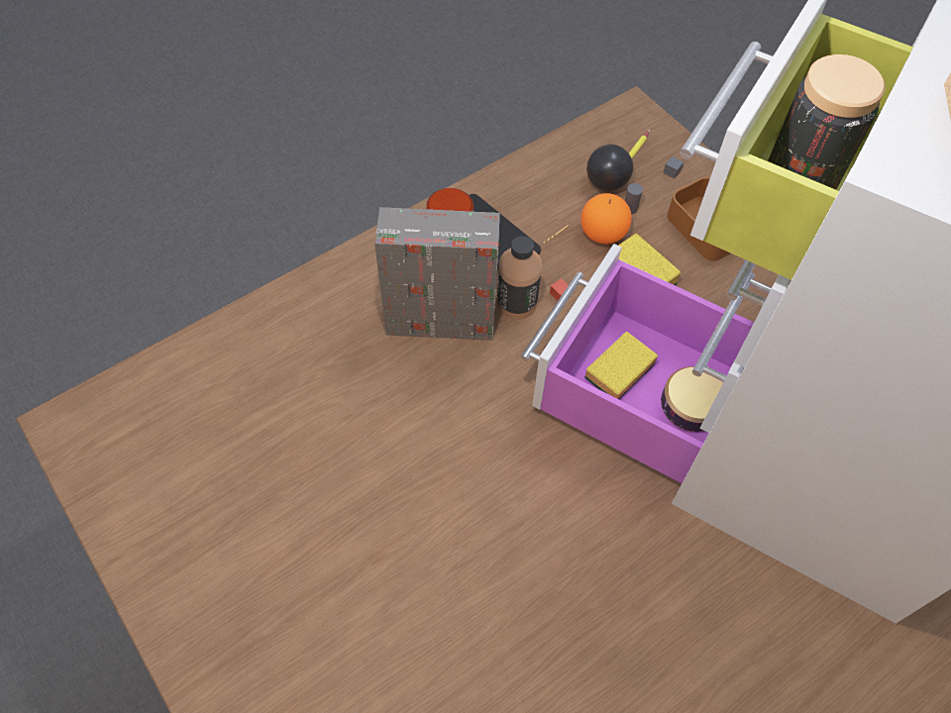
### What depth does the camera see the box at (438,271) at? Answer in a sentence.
The camera is separated from the box at (438,271) by 114 cm.

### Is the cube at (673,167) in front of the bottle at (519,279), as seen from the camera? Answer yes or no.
no

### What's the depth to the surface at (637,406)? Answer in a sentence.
The distance between the lens and the surface at (637,406) is 120 cm.

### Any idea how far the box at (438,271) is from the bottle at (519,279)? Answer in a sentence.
A string stretched from the box at (438,271) to the bottle at (519,279) would measure 13 cm.

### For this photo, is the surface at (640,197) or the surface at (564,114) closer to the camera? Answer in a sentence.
Comparing how far the surface at (640,197) and the surface at (564,114) are from the camera, the nearer is the surface at (640,197).

